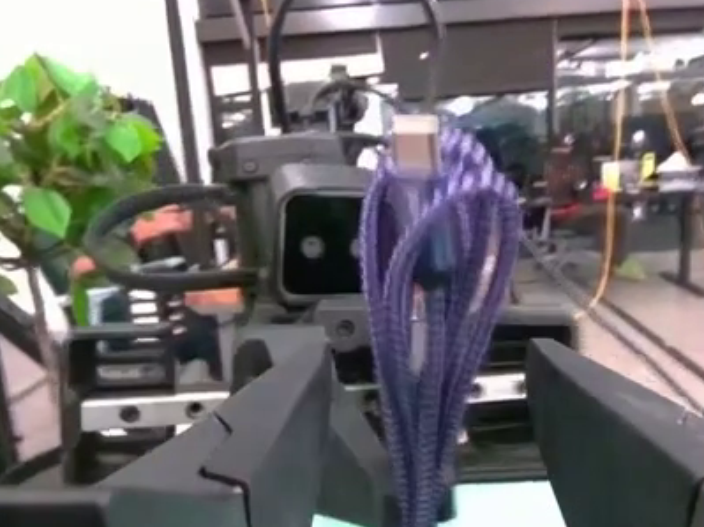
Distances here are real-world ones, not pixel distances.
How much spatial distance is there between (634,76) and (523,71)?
2.843 feet

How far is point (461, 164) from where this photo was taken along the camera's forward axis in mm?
106

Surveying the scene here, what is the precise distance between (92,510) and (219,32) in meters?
4.16

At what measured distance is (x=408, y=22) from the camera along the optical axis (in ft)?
14.81

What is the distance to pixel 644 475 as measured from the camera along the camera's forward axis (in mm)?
65

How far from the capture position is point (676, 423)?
0.222 ft

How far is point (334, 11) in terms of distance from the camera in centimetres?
455.8

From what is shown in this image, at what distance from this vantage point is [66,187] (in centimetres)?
41.1

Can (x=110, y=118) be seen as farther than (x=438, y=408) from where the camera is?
Yes

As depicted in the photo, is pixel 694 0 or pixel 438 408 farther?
pixel 694 0

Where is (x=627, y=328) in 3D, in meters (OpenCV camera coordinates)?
(1.688, 0.399, 3.367)

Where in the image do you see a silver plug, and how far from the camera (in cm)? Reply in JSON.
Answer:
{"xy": [415, 136], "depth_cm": 10.4}

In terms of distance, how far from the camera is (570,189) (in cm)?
412.9

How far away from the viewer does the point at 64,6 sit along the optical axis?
334.3 cm

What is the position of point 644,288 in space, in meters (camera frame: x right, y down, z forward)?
(2.241, 0.189, 4.198)

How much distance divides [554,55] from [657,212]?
1453 millimetres

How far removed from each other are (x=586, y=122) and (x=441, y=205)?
15.539 ft

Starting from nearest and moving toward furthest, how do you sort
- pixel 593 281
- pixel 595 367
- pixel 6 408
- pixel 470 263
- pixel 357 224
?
1. pixel 595 367
2. pixel 470 263
3. pixel 357 224
4. pixel 6 408
5. pixel 593 281
